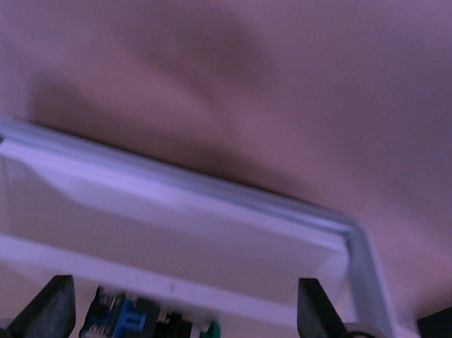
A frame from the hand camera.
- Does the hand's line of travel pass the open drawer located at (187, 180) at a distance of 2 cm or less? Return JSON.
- {"estimate": false}
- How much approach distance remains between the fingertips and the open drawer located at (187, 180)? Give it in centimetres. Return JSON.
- {"estimate_cm": 10.8}
